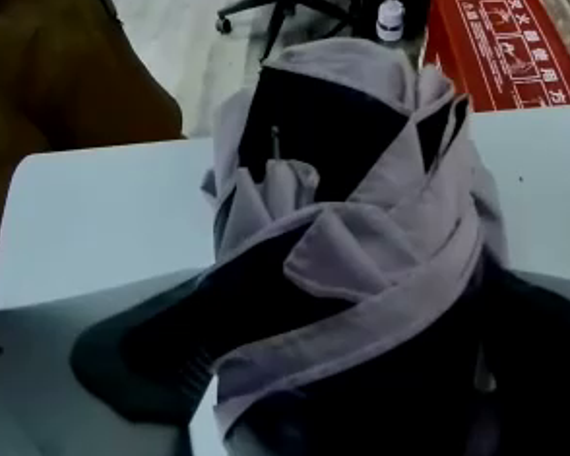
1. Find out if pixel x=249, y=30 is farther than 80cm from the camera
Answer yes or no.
yes
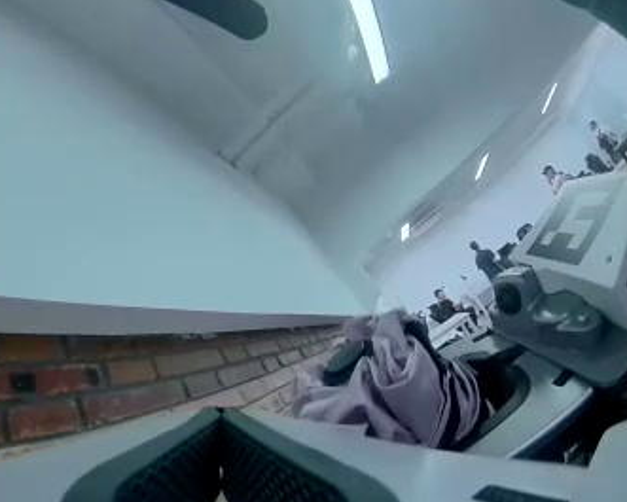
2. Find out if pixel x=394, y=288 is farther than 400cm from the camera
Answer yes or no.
yes
